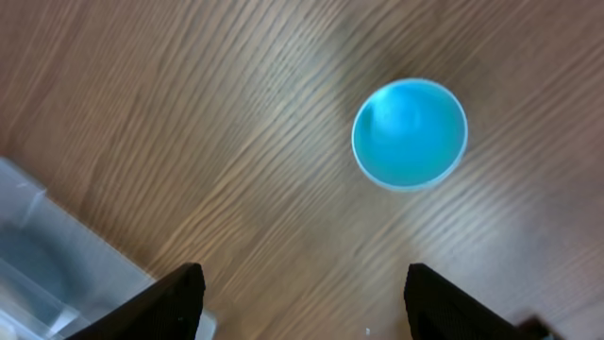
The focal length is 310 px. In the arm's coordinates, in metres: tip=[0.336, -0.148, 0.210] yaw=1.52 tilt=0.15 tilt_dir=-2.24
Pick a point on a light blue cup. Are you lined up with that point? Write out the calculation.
Light blue cup: at (410, 127)
Going straight down, the gripper lands at: (328, 130)
Gap right in the picture ≈ 0.072 m
Gap up in the picture ≈ 0.010 m
Picture right, in the arm's axes = (cos(yaw), sin(yaw)) = (cos(1.52), sin(1.52)) = (0.051, 0.999)
Picture up, in the arm's axes = (-sin(yaw), cos(yaw)) = (-0.999, 0.051)
Move = gap right × picture right + gap up × picture up = 0.072 × (0.051, 0.999) + 0.010 × (-0.999, 0.051) = (-0.006, 0.072) m
New position = tip + move = (0.336, -0.148) + (-0.006, 0.072) = (0.330, -0.076) m
Distance to move = √((-0.006)² + 0.072²) = 0.072 m
Lined up (within 0.02 m)? 0.072 ≥ 0.02, so no
